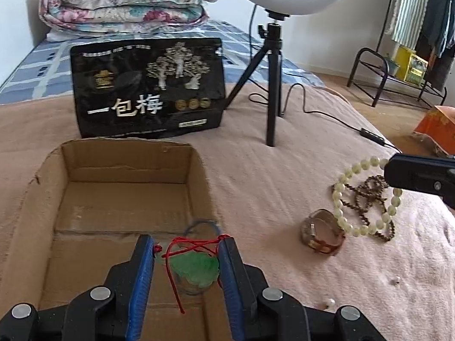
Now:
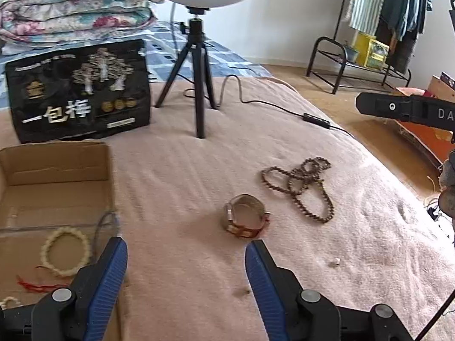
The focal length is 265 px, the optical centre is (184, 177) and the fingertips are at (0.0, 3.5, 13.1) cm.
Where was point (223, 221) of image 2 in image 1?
[303, 235]
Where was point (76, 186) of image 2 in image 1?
[149, 188]
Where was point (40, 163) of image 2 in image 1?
[111, 160]
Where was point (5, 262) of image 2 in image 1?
[67, 268]
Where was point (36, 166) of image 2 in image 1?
[105, 163]
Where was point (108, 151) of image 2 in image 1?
[194, 154]
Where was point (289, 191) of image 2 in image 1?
[357, 208]
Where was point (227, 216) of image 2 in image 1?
[309, 230]
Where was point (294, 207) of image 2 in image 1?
[362, 224]
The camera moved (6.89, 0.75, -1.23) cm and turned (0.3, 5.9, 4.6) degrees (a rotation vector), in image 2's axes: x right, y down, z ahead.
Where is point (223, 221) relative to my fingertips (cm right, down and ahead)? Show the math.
Match in image 1: (303, 235)
Lens distortion: too large to triangulate
Estimated depth ≈ 31.5 cm
Right of the camera ≈ 4.7 cm
Down from the camera ≈ 5.4 cm
Offset = (right, down, depth) − fingertips = (4.7, 5.4, 31.5) − (0.0, 3.5, 13.1) = (4.7, 1.9, 18.4) cm
Between the fingers? no
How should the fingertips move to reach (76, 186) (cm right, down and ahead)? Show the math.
Match in image 1: (149, 188)
Lens distortion: too large to triangulate
Estimated depth ≈ 32.8 cm
Right of the camera ≈ -14.2 cm
Down from the camera ≈ 1.2 cm
Offset = (right, down, depth) − fingertips = (-14.2, 1.2, 32.8) − (0.0, 3.5, 13.1) = (-14.2, -2.3, 19.7) cm
Between the fingers? no
